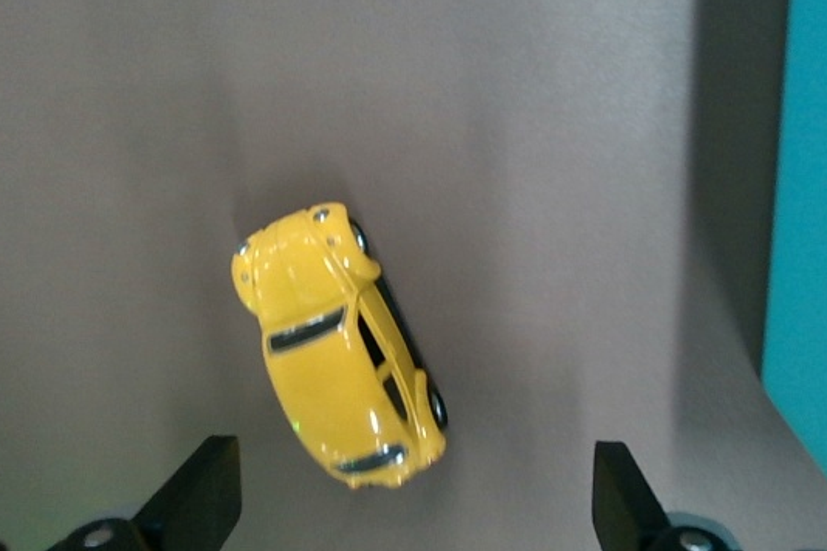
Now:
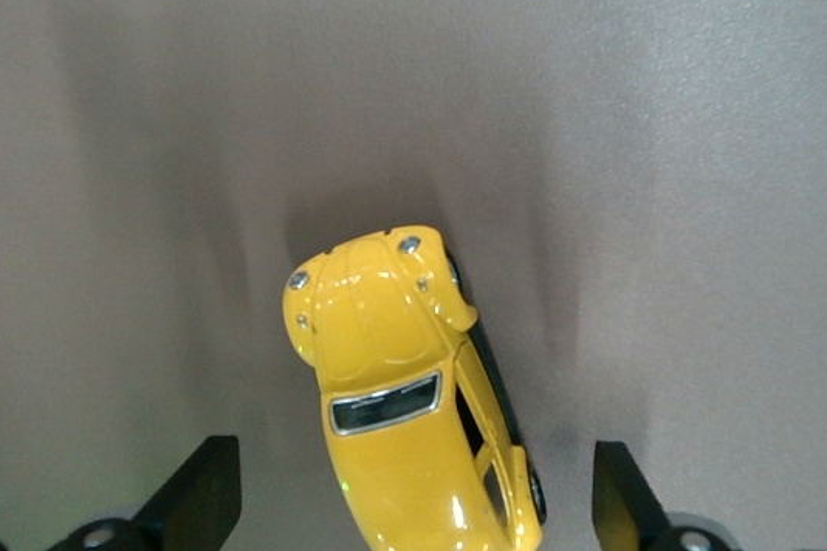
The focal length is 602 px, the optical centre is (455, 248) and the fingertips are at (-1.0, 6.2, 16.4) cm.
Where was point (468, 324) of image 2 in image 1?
[373, 274]
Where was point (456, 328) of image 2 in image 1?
[361, 277]
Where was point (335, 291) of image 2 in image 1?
[269, 255]
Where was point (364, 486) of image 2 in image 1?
[294, 392]
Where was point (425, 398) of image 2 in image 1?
[335, 324]
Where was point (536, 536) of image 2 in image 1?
[439, 441]
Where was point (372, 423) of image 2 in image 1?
[297, 345]
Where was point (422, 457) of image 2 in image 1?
[334, 366]
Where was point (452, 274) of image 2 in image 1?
[357, 236]
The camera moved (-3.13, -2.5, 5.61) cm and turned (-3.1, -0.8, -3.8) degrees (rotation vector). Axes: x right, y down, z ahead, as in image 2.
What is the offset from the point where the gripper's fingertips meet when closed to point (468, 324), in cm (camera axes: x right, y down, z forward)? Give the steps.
Same point in image 1: (373, 274)
Lens distortion: small
With the camera's turn undone = (373, 274) rotated by (3.1, 0.8, 3.8) degrees = (381, 236)
Disparity in y = 236 - 324 = -88 px
Pixels from centre = 236 - 248 = -12 px
Depth = (focal length · move down - pixels from centre · move ahead) / disparity = (602 · (-2.5) - (-12) · 5.61) / (-88) = (-1505 - (-67.32)) / (-88) = -1437.68 / (-88) = 16.3 cm
Right of the camera = (x - centre x) · depth / focal length = (468 - 455) · 16.3 / 602 = 0.4 cm
Down from the camera = (y - centre y) · depth / focal length = (324 - 248) · 16.3 / 602 = 2.1 cm
From the fingertips = (right, down, depth) - fingertips = (0.4, 2.1, 16.3) - (-1.0, 6.2, 16.4) = (1.4, -4.1, -0.1) cm
Between the fingers? no
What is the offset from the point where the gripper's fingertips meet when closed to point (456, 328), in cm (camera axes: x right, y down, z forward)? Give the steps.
Same point in image 1: (361, 277)
Lens distortion: small
With the camera's turn undone = (361, 277) rotated by (3.1, 0.8, 3.8) degrees = (369, 238)
Disparity in y = 238 - 328 = -90 px
Pixels from centre = 238 - 248 = -10 px
Depth = (focal length · move down - pixels from centre · move ahead) / disparity = (602 · (-2.5) - (-10) · 5.61) / (-90) = (-1505 - (-56.1)) / (-90) = -1448.9 / (-90) = 16.1 cm
Right of the camera = (x - centre x) · depth / focal length = (456 - 455) · 16.1 / 602 = 0.0 cm
Down from the camera = (y - centre y) · depth / focal length = (328 - 248) · 16.1 / 602 = 2.1 cm
From the fingertips = (right, down, depth) - fingertips = (0.0, 2.1, 16.1) - (-1.0, 6.2, 16.4) = (1.0, -4.1, -0.3) cm
Between the fingers? no
